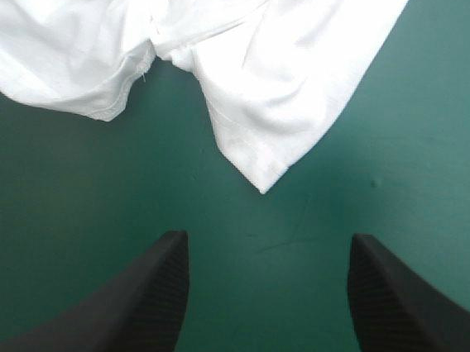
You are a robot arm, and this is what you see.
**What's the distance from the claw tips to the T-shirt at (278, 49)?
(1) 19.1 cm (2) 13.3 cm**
(2)

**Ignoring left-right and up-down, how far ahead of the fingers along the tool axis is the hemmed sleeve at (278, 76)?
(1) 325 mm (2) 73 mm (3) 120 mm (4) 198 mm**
(3)

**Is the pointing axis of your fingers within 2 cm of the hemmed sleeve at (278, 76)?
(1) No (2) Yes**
(1)

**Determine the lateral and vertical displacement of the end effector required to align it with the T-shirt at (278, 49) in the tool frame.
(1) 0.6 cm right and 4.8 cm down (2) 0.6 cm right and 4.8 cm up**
(2)

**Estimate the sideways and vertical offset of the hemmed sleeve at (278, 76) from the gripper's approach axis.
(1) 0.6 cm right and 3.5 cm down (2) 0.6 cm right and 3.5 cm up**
(2)

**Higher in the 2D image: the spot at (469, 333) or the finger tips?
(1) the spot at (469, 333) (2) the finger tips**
(2)

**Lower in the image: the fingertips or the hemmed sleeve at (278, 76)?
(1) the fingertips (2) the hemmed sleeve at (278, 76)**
(1)

